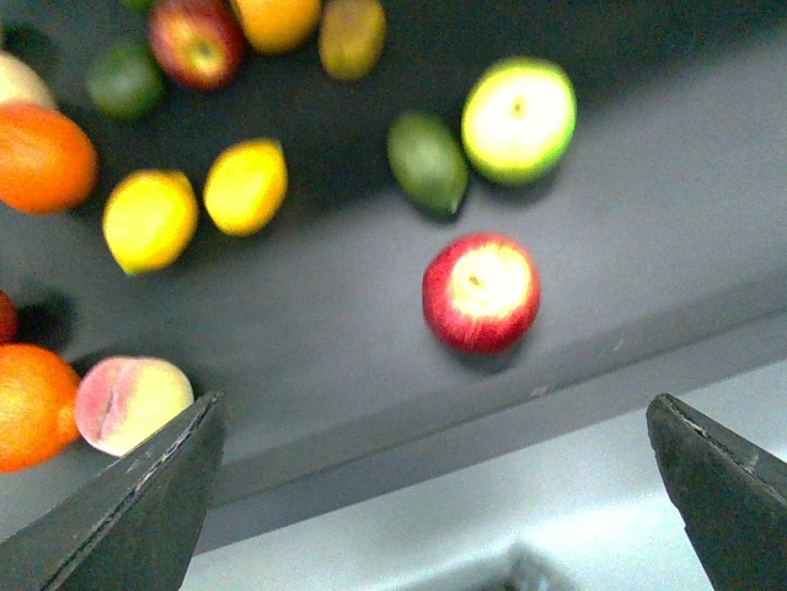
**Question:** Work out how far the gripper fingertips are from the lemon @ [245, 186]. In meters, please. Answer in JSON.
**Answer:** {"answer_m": 0.341}

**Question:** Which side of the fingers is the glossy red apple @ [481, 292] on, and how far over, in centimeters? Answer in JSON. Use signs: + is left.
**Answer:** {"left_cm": -4.8}

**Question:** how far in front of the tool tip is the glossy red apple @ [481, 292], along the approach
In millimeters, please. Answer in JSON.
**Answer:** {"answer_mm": 201}

